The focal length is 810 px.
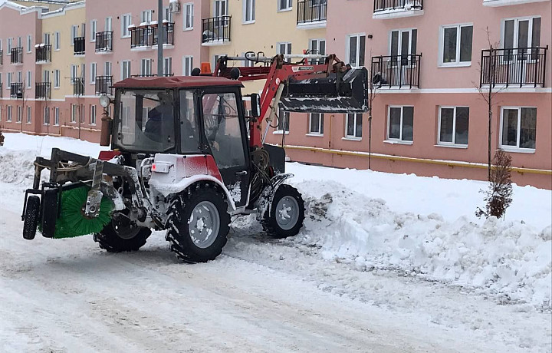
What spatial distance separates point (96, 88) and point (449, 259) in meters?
40.6

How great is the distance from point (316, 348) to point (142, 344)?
150cm

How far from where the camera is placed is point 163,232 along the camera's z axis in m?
13.1

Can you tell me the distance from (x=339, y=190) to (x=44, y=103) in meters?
47.3

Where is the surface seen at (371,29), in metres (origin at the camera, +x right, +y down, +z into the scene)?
(3.35, -5.15, 28.30)

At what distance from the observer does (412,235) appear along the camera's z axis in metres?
10.8

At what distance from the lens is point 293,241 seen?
11969 mm

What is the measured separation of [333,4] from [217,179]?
20.2 metres

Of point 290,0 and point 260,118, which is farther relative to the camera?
point 290,0

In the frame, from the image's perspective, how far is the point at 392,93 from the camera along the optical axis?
2744 cm

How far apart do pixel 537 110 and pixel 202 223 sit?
14.6 m

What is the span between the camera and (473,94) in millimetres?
24438

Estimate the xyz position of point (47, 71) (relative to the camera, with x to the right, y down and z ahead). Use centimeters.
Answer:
(-1610, -736, 5672)

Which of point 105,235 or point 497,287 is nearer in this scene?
point 497,287

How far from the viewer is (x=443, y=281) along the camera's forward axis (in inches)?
373

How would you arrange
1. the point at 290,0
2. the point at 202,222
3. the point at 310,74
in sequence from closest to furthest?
the point at 202,222 < the point at 310,74 < the point at 290,0

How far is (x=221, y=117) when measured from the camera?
11.2 m

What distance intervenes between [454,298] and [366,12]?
21042 millimetres

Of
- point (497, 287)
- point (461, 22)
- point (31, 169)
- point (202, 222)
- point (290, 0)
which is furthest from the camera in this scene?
point (290, 0)

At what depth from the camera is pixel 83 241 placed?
12203 millimetres

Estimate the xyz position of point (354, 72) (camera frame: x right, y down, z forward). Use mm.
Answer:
(1251, -1654, 12836)

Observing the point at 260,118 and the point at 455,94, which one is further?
the point at 455,94

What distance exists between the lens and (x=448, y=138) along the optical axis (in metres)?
25.7
